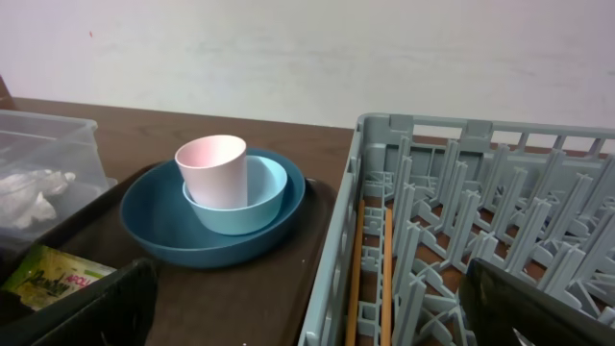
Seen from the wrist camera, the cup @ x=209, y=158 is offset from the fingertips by 110 mm left.
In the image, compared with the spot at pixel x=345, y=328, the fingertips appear higher.
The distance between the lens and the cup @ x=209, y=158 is 356 mm.
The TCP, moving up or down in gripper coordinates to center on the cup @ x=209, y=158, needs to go 63 mm down.
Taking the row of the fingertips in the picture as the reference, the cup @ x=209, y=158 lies above it.
